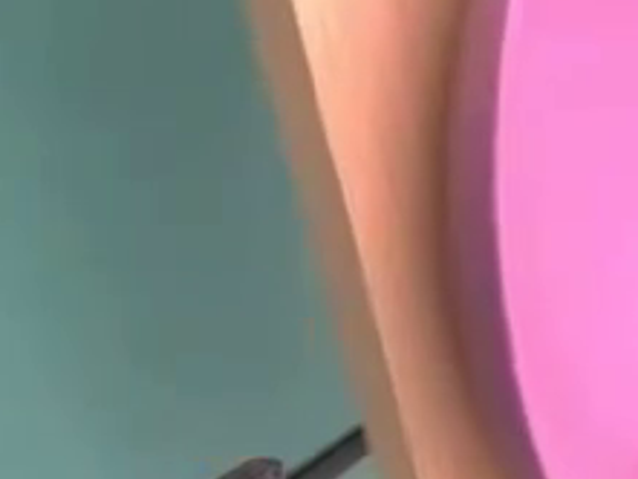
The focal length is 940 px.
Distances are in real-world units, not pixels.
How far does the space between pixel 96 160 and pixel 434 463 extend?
0.16m

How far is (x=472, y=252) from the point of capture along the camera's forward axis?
17.3cm

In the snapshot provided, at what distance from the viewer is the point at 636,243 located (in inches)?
8.96

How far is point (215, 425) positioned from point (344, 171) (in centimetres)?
17.7

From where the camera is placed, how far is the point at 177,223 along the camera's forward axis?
0.31 meters

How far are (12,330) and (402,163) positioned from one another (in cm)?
15.0

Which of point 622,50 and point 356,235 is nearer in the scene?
point 356,235

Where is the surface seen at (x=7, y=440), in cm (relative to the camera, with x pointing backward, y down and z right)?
(-27.1, 5.8, -8.8)

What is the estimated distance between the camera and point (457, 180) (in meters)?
0.18

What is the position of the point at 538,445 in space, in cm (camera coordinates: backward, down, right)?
(-16.8, 3.8, 4.1)

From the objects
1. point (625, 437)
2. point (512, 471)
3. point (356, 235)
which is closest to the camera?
point (356, 235)

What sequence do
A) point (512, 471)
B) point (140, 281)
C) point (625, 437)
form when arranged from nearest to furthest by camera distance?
point (512, 471)
point (625, 437)
point (140, 281)

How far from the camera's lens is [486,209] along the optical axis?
0.17 metres

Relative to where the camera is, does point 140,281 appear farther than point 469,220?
Yes

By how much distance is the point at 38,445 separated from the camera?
27.7 centimetres

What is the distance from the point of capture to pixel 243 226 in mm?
330

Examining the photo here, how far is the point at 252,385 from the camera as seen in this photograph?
329 mm

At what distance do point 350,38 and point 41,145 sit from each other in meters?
0.15

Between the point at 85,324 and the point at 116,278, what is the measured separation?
18mm

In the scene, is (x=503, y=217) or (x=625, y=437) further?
(x=625, y=437)

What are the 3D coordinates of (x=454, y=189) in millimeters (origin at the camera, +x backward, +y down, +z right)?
(-177, -9, 26)

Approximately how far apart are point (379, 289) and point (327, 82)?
0.04 meters

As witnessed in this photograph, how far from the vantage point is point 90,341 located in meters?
0.29
